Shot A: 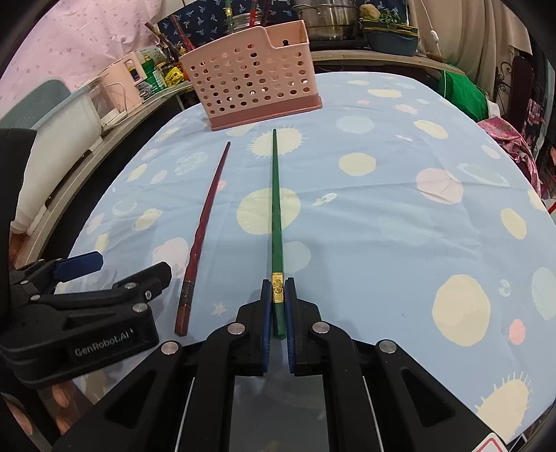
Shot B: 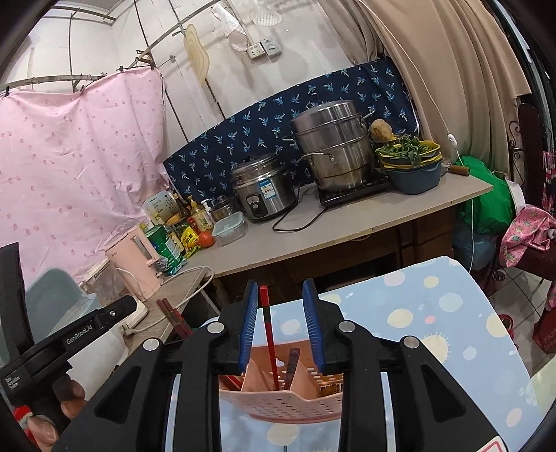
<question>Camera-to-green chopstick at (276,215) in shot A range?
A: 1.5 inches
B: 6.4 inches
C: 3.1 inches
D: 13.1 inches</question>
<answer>B</answer>
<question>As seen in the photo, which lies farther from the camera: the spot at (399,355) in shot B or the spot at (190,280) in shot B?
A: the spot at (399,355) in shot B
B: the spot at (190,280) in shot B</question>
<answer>B</answer>
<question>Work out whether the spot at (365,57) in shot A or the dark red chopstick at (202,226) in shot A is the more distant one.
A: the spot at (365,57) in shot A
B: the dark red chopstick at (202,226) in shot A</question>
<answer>A</answer>
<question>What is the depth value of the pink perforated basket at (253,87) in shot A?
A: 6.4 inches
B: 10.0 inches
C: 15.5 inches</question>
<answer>B</answer>
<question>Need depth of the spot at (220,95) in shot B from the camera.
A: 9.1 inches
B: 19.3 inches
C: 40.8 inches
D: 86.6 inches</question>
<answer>C</answer>
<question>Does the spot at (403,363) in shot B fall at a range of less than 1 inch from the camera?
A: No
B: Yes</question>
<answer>A</answer>
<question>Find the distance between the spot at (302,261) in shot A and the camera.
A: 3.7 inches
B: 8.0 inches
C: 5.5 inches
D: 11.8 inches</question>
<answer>C</answer>
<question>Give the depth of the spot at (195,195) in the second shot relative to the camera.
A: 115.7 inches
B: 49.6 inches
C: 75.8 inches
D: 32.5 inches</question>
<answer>B</answer>
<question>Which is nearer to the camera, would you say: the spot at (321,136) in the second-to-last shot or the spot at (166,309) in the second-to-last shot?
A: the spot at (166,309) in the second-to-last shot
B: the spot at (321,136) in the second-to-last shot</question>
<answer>A</answer>
